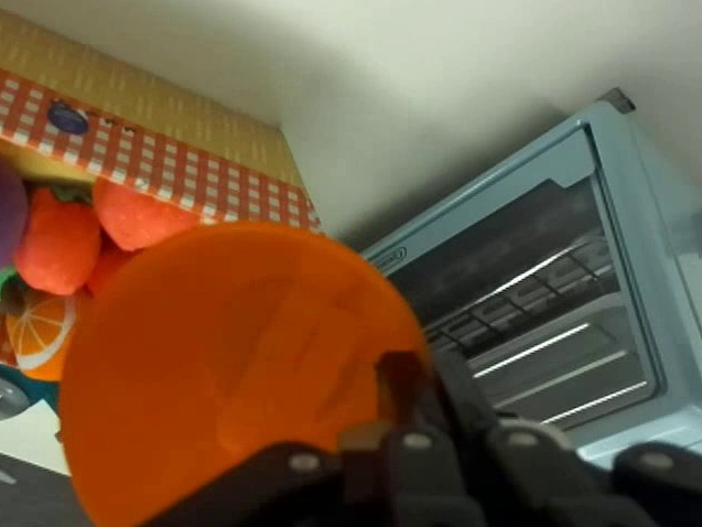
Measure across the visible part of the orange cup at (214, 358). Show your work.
Real span ≈ 7.9 cm
Opposite edges: (62, 420), (392, 287)
Span in pixels = √((392 − 62)² + (420 − 287)²) = 356 px
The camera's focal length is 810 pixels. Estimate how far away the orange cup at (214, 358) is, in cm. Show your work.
Distance from the camera = focal length × real span ÷ span in pixels = 810 × 7.9 ÷ 356 = 18.0 cm
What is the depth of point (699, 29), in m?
0.384
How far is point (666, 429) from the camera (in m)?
0.296
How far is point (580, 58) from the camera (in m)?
0.401
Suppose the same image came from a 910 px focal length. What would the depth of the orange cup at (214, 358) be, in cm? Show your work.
Distance from the camera = focal length × real span ÷ span in pixels = 910 × 7.9 ÷ 356 = 20.2 cm
